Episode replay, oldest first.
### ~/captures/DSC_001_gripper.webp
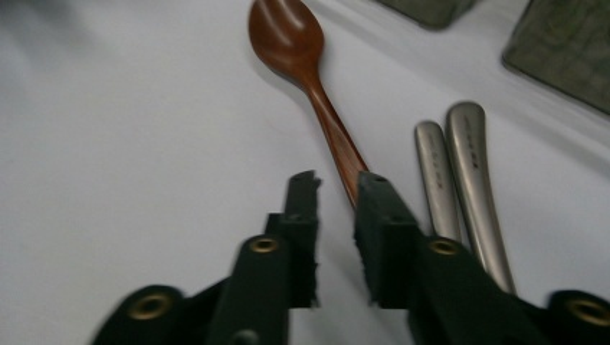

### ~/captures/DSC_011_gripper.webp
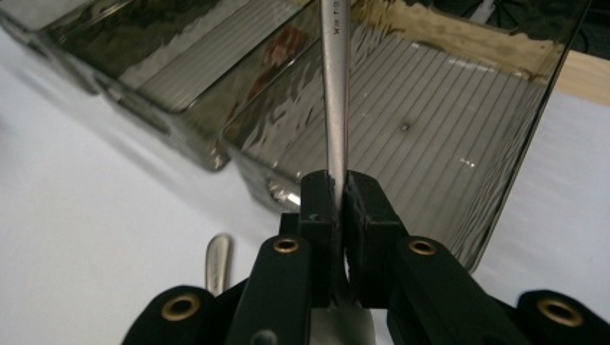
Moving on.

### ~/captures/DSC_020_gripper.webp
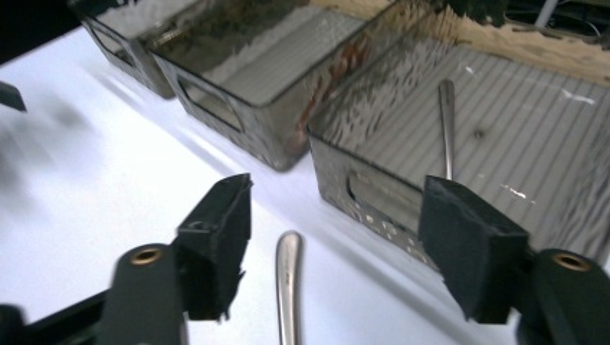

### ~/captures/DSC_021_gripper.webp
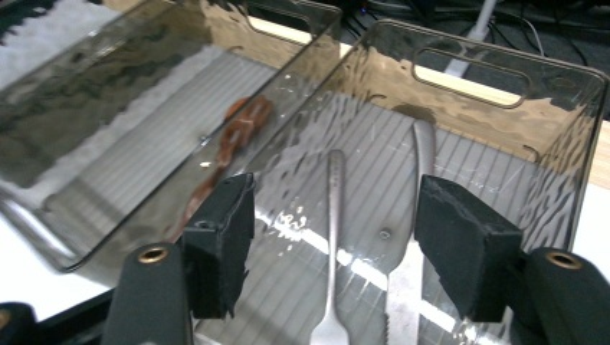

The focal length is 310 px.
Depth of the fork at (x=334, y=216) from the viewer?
It's roughly 9.1 in from the lens.
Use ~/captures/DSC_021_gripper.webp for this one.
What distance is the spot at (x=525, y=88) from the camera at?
8.8 in, roughly.
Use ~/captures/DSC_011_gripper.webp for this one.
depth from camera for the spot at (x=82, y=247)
Around 9.5 in.
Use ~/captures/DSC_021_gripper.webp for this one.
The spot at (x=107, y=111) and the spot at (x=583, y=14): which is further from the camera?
My answer is the spot at (x=583, y=14).
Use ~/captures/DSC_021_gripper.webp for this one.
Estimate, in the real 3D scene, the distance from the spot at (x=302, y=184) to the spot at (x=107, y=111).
It's about 7.8 in.
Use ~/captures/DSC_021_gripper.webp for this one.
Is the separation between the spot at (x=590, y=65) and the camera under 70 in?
Yes
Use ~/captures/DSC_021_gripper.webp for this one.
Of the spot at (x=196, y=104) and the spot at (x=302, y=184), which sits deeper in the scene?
Probably the spot at (x=196, y=104).
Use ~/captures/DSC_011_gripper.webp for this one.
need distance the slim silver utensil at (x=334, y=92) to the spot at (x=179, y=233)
The distance is about 7.5 in.
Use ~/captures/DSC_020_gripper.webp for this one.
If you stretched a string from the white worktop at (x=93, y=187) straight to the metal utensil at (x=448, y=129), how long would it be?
12.8 in or so.
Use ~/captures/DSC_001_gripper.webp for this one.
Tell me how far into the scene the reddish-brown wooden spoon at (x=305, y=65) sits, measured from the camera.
Roughly 6.7 in.
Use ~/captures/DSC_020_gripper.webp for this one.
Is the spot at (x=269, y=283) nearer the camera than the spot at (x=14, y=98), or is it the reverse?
That's the spot at (x=269, y=283).
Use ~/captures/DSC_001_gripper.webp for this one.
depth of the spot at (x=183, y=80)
I'd say 7.4 in.
